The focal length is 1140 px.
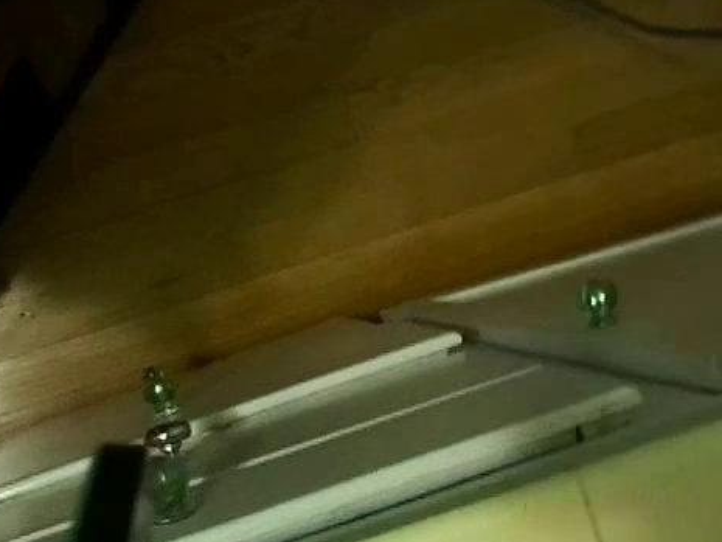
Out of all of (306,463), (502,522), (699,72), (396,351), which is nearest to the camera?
(502,522)

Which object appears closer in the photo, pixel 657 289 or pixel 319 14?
pixel 657 289

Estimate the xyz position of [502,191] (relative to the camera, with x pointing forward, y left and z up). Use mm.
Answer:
(1426, -168, 94)

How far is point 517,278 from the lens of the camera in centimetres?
133.7

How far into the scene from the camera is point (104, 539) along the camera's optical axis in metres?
0.126

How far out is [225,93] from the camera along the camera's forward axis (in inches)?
53.38

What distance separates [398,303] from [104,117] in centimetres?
41.5

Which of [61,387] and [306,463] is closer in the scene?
[306,463]

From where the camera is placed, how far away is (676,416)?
0.490 m

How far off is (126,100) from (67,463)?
627mm

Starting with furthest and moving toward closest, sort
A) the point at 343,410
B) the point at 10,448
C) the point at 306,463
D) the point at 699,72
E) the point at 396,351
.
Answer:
the point at 699,72 > the point at 10,448 > the point at 396,351 > the point at 343,410 > the point at 306,463

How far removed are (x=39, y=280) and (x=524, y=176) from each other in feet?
1.962

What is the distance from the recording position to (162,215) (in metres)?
1.343

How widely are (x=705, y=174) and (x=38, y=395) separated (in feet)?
2.828

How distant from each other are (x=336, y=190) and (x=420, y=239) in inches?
4.69

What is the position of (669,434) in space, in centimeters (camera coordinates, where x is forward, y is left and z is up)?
(46.2, -12.1, -6.5)

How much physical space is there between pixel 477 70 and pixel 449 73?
35mm

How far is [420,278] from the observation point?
4.613ft

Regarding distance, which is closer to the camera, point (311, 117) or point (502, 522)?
point (502, 522)

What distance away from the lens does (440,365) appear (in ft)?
2.703

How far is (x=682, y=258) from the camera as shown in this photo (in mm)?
1096

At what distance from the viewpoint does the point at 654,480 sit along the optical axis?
443mm

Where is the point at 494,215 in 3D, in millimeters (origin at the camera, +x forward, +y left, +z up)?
(1424, -159, 66)
